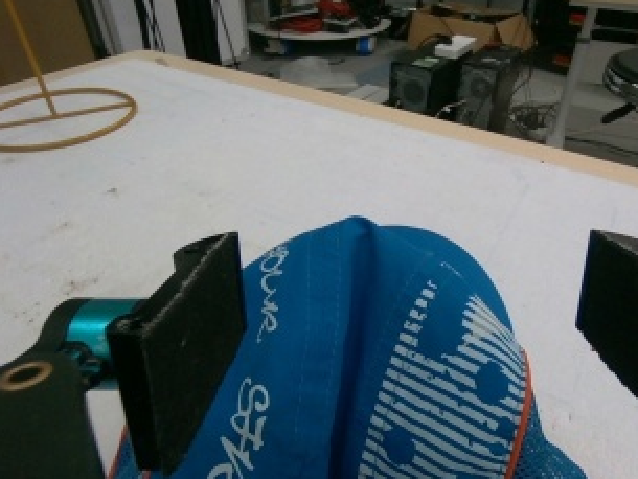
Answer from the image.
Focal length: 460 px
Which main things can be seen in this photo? Gripper fingers, blue cap, white table, yellowish ring stand, black boxes, cardboard box, cables
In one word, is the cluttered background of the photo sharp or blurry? Blurry
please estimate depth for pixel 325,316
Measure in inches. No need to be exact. 6 inches
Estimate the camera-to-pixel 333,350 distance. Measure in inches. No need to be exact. 6 inches
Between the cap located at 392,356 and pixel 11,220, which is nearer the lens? The cap located at 392,356
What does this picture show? A robot gripper's two black fingers are held open around a blue cap with white lettering and markings on a white tabletop, with a cluttered room behind.
